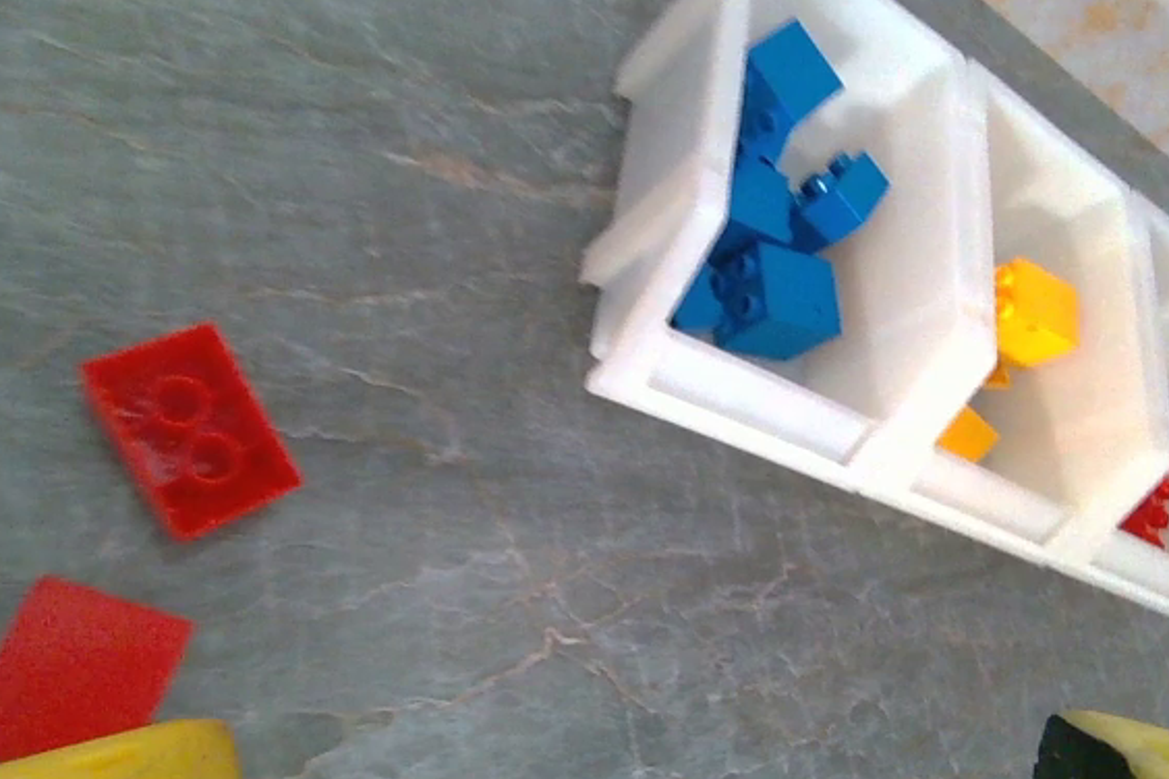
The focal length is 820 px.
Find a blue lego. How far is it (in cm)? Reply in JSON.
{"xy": [836, 199], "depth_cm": 31.4}
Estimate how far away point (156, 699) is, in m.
0.172
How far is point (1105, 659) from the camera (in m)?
0.420
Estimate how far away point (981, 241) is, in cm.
30.2
